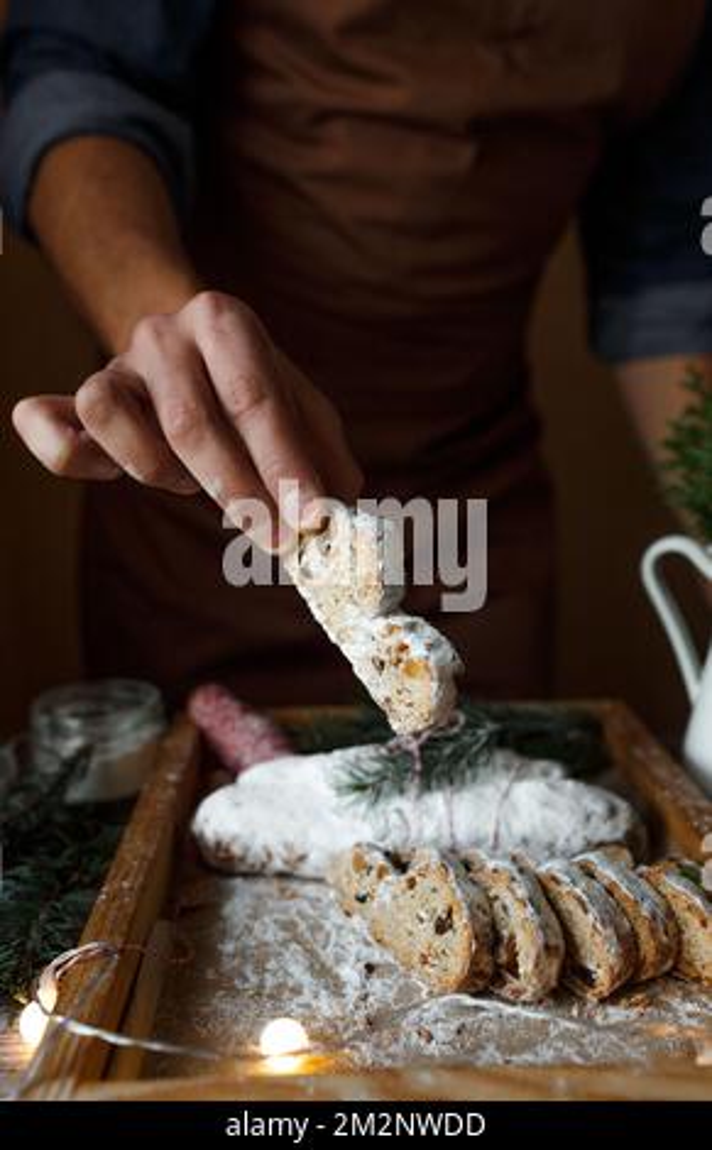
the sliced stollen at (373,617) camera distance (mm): 938
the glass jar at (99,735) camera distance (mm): 1138
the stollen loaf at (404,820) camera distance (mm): 1021
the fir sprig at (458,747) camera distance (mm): 1042
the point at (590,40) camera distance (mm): 1274
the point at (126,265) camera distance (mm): 1079
